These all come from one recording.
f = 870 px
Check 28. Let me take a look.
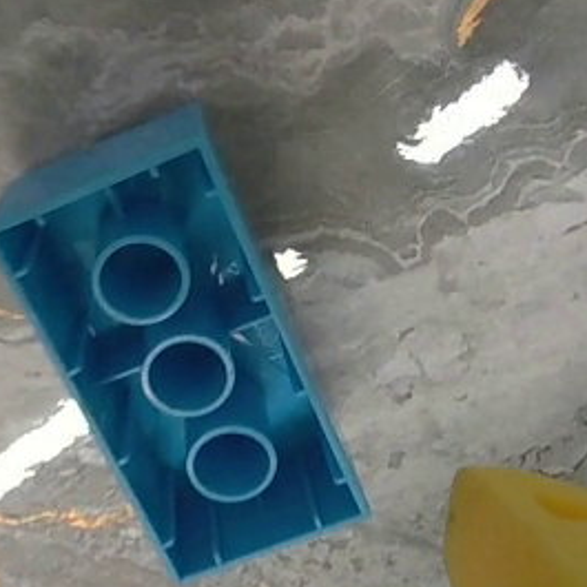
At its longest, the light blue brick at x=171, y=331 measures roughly 6.6 cm.
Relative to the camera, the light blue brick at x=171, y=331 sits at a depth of 12.0 cm.
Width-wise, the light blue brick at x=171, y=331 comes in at 3.2 cm.
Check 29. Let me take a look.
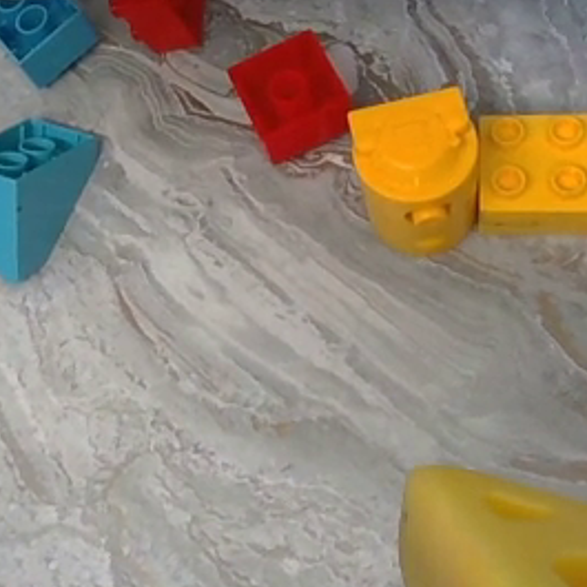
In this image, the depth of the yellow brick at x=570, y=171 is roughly 24.5 cm.
